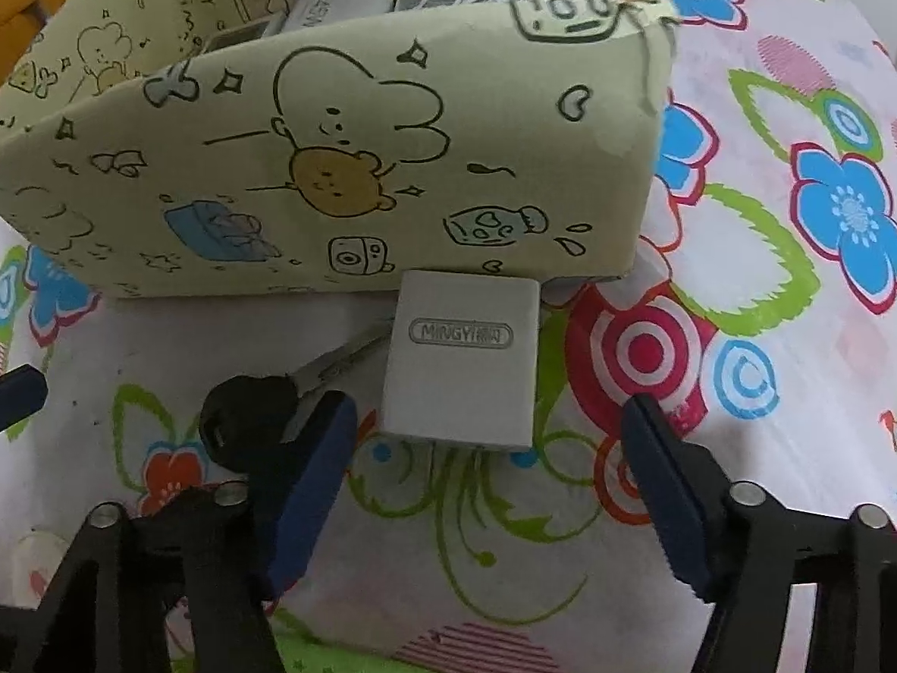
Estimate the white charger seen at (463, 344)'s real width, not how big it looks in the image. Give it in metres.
0.038 metres, roughly.
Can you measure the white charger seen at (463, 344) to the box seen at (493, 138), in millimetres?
Best guess: 58 millimetres.
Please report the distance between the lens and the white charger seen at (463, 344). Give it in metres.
Estimated at 0.120 metres.
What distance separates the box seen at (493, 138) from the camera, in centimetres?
8.0 centimetres from the camera.
